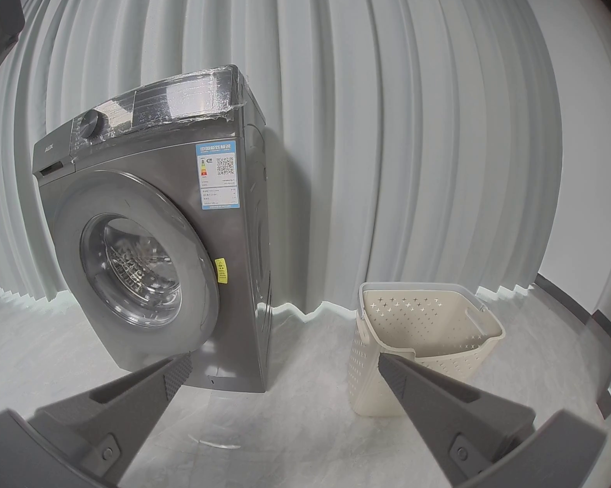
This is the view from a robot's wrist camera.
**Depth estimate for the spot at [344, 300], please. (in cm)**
103.8

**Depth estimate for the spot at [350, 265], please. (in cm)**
97.0

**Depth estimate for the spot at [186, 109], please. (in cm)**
23.9

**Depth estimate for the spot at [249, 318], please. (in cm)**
40.5

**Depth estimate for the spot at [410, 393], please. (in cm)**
7.2

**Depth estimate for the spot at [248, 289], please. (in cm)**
37.7

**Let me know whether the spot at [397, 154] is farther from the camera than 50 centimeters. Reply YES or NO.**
YES.

